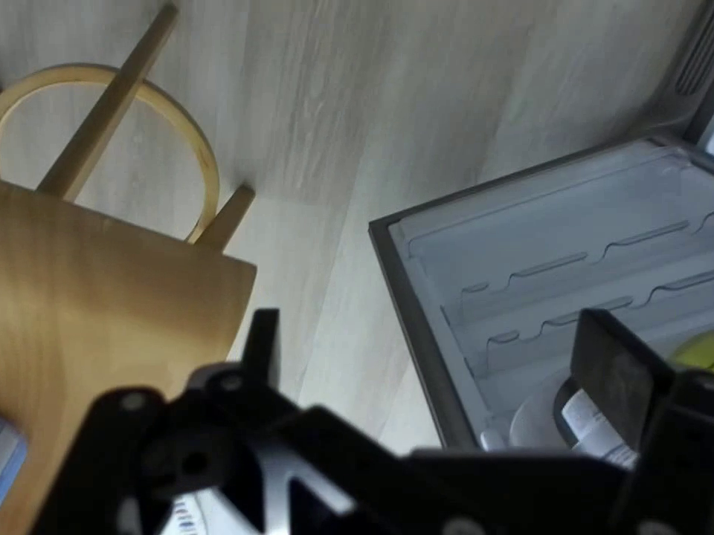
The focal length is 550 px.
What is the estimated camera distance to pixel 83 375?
0.357 metres

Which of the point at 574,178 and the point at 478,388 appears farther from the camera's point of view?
the point at 574,178

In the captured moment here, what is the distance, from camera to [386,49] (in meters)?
0.887

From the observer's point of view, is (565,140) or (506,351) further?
(565,140)

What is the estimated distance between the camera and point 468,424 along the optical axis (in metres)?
0.531

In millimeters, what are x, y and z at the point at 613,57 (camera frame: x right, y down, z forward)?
(432, -356, 955)

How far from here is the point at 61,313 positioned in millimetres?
325

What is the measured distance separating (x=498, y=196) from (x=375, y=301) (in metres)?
0.415

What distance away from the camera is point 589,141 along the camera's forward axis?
1.039 metres

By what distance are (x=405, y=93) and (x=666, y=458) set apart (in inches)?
35.64

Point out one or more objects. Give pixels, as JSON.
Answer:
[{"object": "round wooden ring", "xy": [177, 118]}]

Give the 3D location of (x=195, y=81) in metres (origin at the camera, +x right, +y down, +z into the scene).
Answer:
(-0.261, -0.301, 0.868)

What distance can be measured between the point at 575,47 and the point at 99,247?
0.877m

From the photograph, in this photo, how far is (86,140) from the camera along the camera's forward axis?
0.592 meters

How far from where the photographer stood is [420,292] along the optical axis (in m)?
0.734

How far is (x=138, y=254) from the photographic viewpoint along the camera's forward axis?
0.330m

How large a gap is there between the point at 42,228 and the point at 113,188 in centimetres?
69.7

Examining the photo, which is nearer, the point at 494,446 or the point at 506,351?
the point at 494,446
